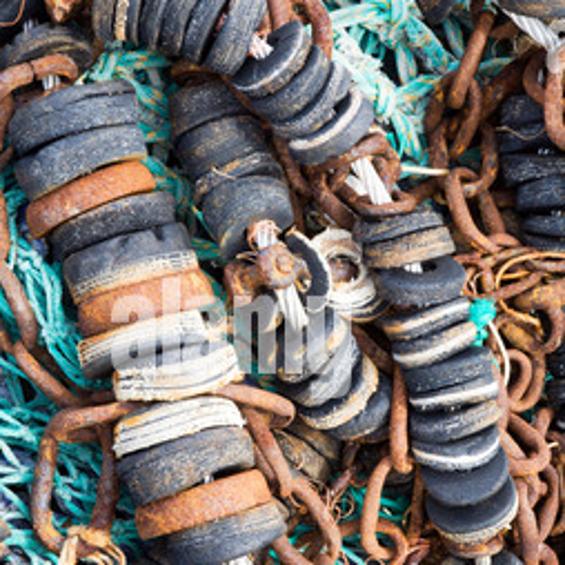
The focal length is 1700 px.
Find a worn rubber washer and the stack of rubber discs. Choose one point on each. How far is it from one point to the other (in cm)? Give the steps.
Worn rubber washer: pixel (185, 463), depth: about 115.8 cm
Stack of rubber discs: pixel (228, 216), depth: about 121.6 cm
Gap across the image: about 17.6 cm
Depth gap = 121.6 - 115.8 = 5.8 cm
Distance = sqrt(gap across the image^2 + depth gap^2) = sqrt(17.6^2 + 5.8^2) = 18.5 cm
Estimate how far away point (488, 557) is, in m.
1.265
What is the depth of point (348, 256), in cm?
127.9
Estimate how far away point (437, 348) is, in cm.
123.4
